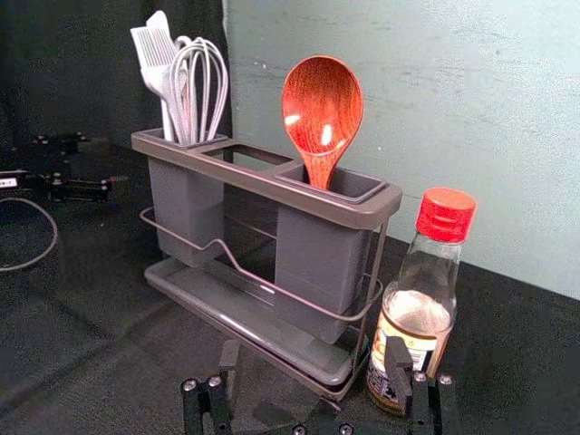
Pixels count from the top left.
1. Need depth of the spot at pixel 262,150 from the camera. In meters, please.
0.301 m.
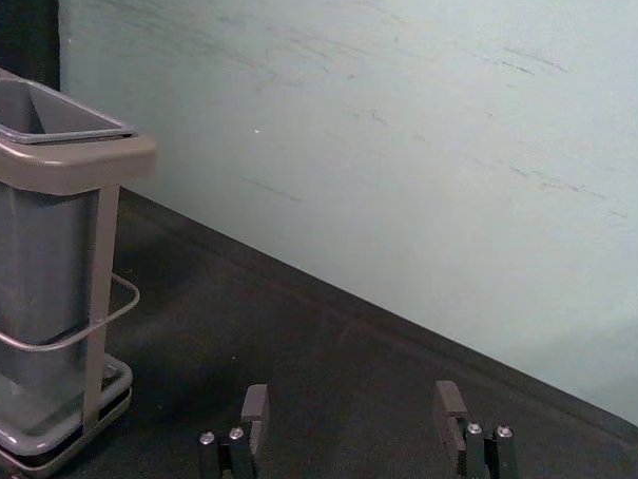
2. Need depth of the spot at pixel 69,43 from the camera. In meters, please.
0.780 m.
